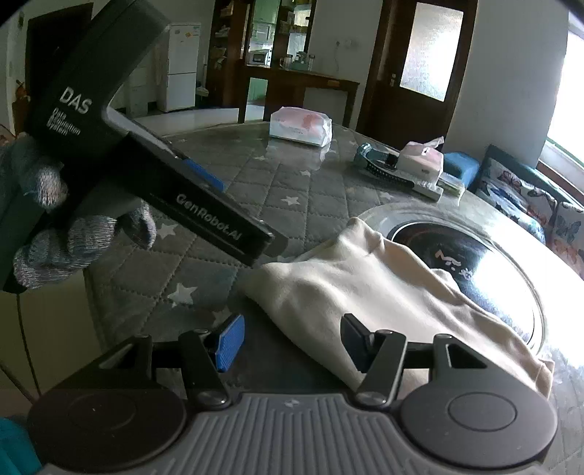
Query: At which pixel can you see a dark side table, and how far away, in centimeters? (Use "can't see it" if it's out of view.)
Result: x=303, y=88, 214.0 centimeters
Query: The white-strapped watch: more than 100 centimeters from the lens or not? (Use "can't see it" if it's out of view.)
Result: can't see it
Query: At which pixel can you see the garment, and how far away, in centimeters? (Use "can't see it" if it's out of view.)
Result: x=365, y=303, 19.8 centimeters
